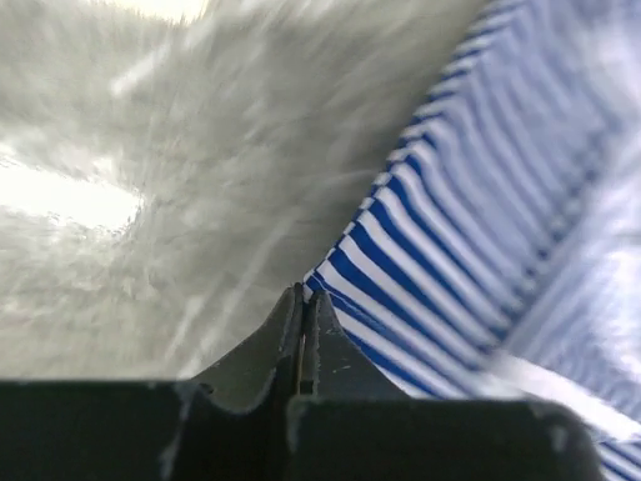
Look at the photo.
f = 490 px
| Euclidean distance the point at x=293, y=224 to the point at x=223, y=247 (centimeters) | 3.0 |
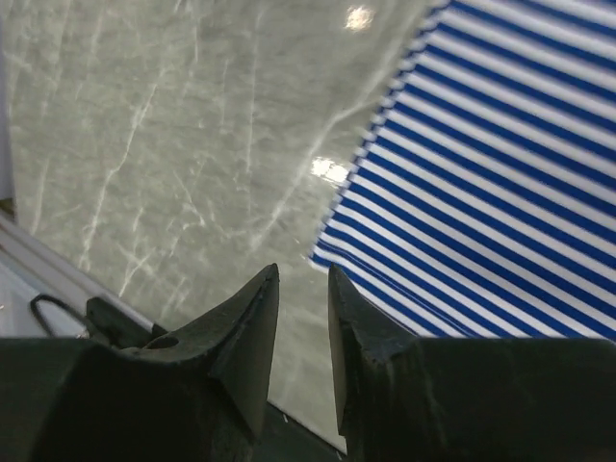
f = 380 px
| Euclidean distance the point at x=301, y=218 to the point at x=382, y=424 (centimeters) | 18.9 |
